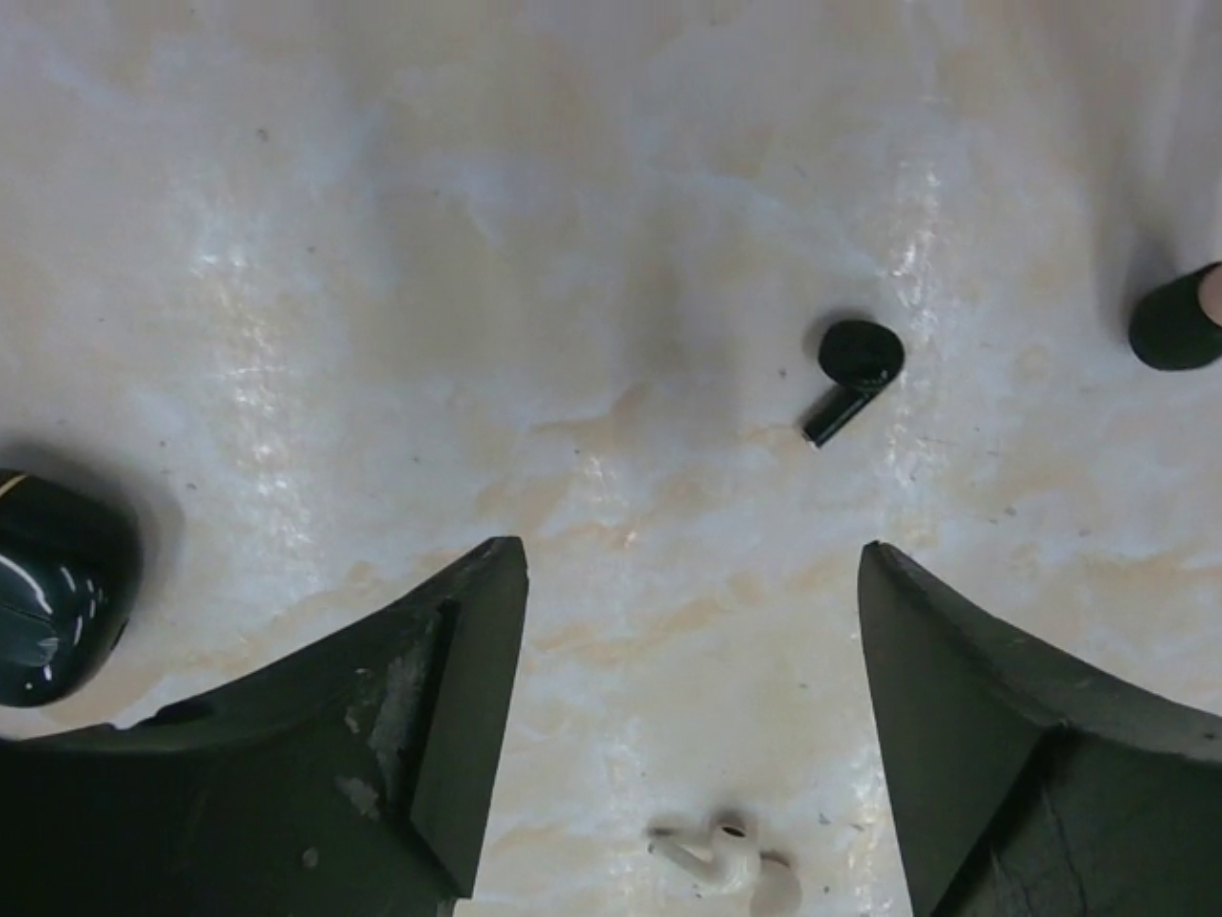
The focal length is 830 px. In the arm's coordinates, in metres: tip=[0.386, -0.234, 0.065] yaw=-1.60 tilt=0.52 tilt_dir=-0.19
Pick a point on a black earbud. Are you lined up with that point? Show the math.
Black earbud: at (856, 373)
Where the gripper would land: (666, 468)
Offset right in the picture ≈ 0.040 m
Offset up in the picture ≈ 0.025 m
Picture right, in the arm's axes = (cos(yaw), sin(yaw)) = (cos(-1.60), sin(-1.60)) = (-0.029, -1.000)
Picture up, in the arm's axes = (-sin(yaw), cos(yaw)) = (1.000, -0.029)
Move = offset right × picture right + offset up × picture up = 0.040 × (-0.029, -1.000) + 0.025 × (1.000, -0.029) = (0.024, -0.041) m
New position = tip + move = (0.386, -0.234) + (0.024, -0.041) = (0.410, -0.275) m
Length of the move = √(0.024² + (-0.041)²) = 0.048 m
Lined up (within 0.02 m)? 0.048 ≥ 0.02, so no
